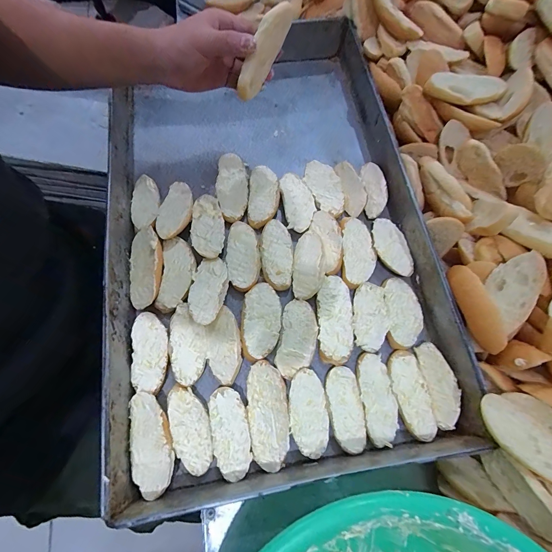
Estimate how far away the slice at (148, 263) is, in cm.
37.9
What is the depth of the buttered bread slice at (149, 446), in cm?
31.4
